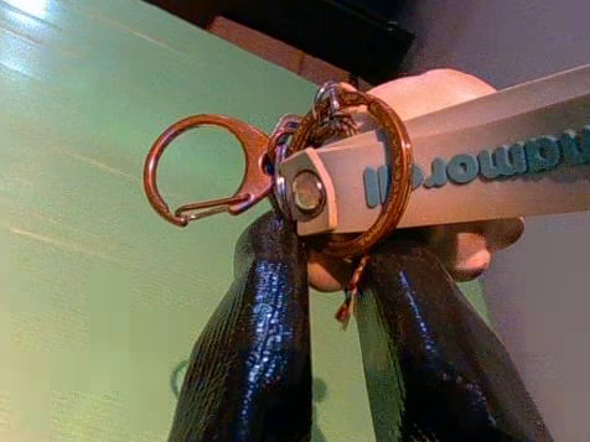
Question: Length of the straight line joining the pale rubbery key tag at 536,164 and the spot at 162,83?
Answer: 366 mm.

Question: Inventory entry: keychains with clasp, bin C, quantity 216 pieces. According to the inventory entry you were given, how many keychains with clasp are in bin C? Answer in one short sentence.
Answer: There are 216 pieces in bin C.

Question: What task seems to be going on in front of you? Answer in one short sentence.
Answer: A keychain with a pale strap is being gripped while a person's hand is close behind it, perhaps as a handover.

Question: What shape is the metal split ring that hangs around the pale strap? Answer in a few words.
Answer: A round ring.

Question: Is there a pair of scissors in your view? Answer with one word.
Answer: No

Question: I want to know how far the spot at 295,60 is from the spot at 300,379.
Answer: 775 mm.

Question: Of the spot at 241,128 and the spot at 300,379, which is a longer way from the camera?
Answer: The spot at 241,128.

